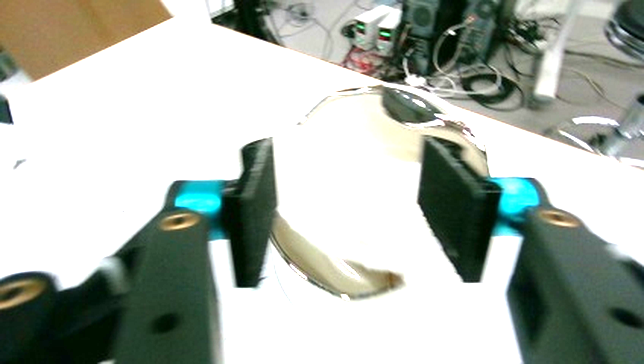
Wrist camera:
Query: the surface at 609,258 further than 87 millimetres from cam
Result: Nope.
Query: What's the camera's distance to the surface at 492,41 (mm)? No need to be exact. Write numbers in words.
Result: One thousand four hundred fifty-one millimetres.
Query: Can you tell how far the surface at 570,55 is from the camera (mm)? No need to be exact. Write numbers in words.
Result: One thousand four hundred eighty-four millimetres.
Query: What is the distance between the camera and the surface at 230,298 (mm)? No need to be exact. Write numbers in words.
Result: Two hundred thirty-three millimetres.
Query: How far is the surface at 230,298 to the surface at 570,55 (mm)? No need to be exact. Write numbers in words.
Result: One thousand eight hundred forty-seven millimetres.
